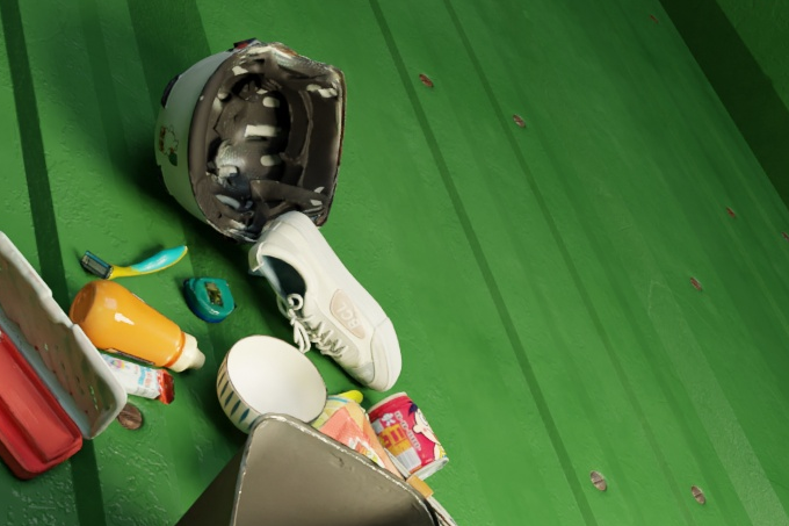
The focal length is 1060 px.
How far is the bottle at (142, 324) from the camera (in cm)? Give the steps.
Edge pixels: (81, 287), (197, 369)
Physical span parallel to the image plane ≈ 14.2 cm
Span in pixels = √((197 - 81)² + (369 - 287)²) = 142 px
Depth = focal length · physical span / span in pixels = 1060 · 14.2 / 142 = 106.0 cm
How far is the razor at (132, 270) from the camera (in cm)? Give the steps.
Edge pixels: (79, 260), (187, 254)
Physical span parallel to the image plane ≈ 11.6 cm
Span in pixels = √((187 - 79)² + (260 - 254)²) = 108 px
Depth = focal length · physical span / span in pixels = 1060 · 11.6 / 108 = 113.9 cm
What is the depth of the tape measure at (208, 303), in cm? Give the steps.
Edge pixels: (185, 300), (234, 300)
Physical span parallel to the image plane ≈ 5.5 cm
Span in pixels = 234 - 185 = 49 px
Depth = focal length · physical span / span in pixels = 1060 · 5.5 / 49 = 119.0 cm
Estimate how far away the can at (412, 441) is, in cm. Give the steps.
Edge pixels: (383, 398), (432, 475)
Physical span parallel to the image plane ≈ 10.4 cm
Span in pixels = √((432 - 383)² + (475 - 398)²) = 91 px
Depth = focal length · physical span / span in pixels = 1060 · 10.4 / 91 = 121.1 cm
